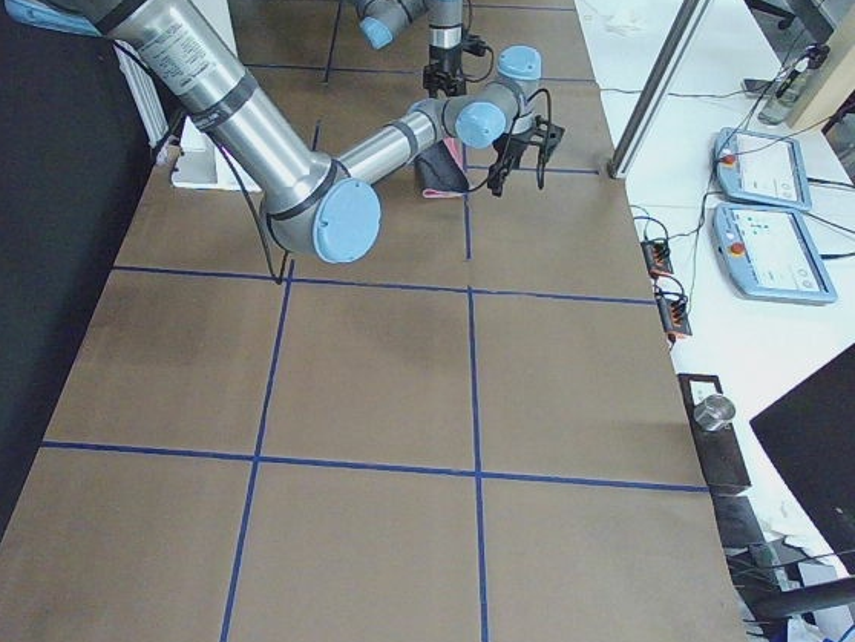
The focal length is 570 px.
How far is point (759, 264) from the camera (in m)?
1.38
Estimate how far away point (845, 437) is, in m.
0.82
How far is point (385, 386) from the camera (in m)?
1.10
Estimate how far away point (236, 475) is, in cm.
100.5
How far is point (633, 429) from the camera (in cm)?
105.6
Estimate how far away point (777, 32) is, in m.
3.41
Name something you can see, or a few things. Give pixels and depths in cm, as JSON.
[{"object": "metal cup", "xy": [710, 414], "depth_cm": 107.9}, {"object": "black tray", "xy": [719, 451], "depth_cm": 106.9}, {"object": "black monitor", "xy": [808, 434], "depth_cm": 88.2}]
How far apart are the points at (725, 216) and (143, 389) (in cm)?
147.1
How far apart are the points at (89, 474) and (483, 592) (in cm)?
70.4
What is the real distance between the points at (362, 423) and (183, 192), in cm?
75.2
